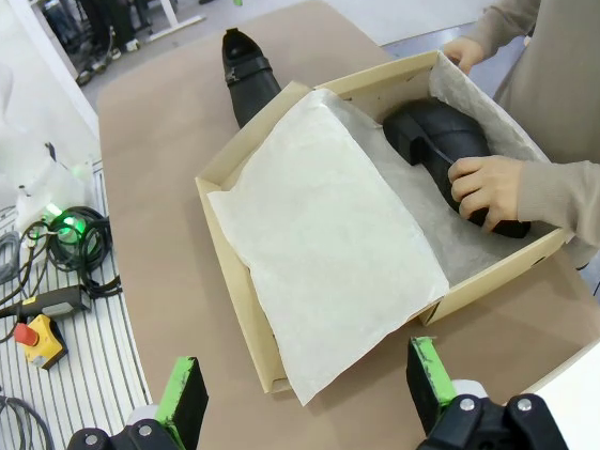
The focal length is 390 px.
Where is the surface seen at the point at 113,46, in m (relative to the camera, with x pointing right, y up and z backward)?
(-1.561, 1.505, -2.792)

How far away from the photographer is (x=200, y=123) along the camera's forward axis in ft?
2.391

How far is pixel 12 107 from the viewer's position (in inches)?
71.99

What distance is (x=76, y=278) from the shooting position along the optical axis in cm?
74.8

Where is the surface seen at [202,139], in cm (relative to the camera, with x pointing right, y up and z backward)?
(-18.1, 16.0, -70.1)

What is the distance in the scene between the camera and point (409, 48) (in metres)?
1.898

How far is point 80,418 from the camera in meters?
0.594

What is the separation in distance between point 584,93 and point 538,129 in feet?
0.349

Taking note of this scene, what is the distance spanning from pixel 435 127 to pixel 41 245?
0.866 metres

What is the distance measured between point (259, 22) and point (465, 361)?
0.849 meters

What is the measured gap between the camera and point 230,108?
72.3cm

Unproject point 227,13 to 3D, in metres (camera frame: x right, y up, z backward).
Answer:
(-0.550, 1.604, -2.630)

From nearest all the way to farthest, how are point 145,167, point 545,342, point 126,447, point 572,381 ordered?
point 126,447
point 572,381
point 545,342
point 145,167

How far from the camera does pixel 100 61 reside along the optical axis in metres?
2.763

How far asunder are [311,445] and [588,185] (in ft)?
1.383

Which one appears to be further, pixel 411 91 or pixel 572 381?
pixel 411 91

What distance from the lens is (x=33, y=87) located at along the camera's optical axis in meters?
1.823

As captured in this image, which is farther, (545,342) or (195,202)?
(195,202)

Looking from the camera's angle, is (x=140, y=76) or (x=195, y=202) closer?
(x=195, y=202)

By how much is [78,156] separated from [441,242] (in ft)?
8.276

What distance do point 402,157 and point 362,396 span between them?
337 mm

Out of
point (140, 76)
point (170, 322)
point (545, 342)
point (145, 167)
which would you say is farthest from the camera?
point (140, 76)

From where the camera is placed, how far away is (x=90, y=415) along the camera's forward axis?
1.984 feet
